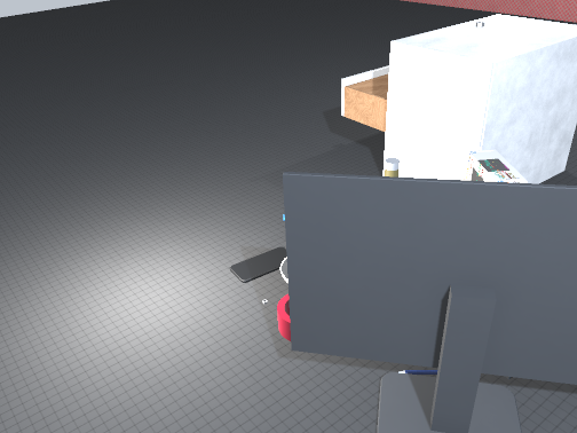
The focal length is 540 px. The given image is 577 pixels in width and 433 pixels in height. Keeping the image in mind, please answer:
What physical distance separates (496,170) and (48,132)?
5.462ft

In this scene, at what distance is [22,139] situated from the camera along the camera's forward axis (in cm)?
203.0

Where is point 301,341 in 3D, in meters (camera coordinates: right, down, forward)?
(0.021, 0.196, 0.838)

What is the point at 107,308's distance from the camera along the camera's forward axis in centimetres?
114.6

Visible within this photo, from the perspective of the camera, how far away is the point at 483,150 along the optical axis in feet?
4.18

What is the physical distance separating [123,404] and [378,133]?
1327 mm

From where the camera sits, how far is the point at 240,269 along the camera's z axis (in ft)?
4.05

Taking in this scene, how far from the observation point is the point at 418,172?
1.48m

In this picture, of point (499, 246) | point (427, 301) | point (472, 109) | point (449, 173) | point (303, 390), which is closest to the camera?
point (499, 246)

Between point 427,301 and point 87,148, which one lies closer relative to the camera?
point 427,301

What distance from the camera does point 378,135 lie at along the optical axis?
6.253ft

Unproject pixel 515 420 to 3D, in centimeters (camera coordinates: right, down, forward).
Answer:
(36.0, 32.4, 85.4)

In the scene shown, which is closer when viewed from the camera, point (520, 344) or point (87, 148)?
point (520, 344)

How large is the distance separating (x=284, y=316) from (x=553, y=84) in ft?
3.03

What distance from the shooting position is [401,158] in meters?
1.52

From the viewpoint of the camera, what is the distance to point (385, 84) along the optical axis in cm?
172.9

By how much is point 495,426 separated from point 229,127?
1470 mm
